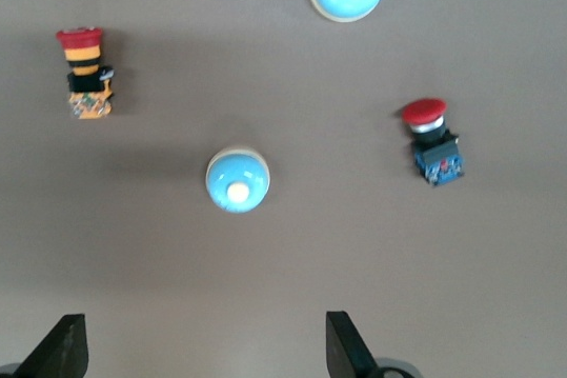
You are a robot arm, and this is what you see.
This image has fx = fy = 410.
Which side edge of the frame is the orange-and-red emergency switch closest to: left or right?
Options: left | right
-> left
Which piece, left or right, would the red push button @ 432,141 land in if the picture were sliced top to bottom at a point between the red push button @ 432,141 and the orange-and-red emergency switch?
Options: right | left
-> right
